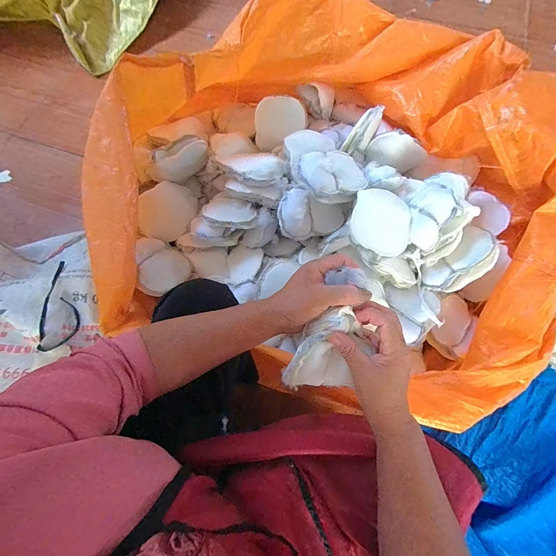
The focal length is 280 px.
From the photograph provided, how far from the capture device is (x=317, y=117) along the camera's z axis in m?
0.91

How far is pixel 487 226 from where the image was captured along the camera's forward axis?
30.44 inches

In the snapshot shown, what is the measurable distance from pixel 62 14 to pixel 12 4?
25.2cm

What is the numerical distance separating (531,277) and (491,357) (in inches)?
7.49

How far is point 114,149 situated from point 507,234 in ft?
3.30

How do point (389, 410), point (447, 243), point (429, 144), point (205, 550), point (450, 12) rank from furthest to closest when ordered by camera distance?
point (450, 12)
point (429, 144)
point (447, 243)
point (389, 410)
point (205, 550)

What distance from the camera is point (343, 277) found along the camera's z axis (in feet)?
1.09

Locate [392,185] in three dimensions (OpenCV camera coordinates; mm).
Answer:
(292, -236, 711)

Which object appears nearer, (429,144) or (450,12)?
(429,144)

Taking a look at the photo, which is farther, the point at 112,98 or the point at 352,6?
the point at 352,6

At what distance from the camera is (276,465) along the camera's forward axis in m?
0.37

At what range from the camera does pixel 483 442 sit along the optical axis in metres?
0.68

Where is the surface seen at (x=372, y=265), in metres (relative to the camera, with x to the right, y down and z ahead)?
(0.231, -0.031, 0.681)

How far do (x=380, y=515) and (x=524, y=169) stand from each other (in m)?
0.75

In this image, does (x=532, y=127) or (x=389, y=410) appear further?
(x=532, y=127)

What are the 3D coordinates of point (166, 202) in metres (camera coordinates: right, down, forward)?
(-0.325, -0.220, 0.809)

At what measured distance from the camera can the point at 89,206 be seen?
621mm

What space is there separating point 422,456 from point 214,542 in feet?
0.73

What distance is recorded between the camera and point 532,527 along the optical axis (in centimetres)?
61.6

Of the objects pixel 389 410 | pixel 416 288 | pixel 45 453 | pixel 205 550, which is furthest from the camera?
pixel 416 288

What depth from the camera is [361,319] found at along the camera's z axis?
0.33 metres

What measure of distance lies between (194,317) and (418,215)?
551 mm

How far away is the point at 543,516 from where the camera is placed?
24.30 inches
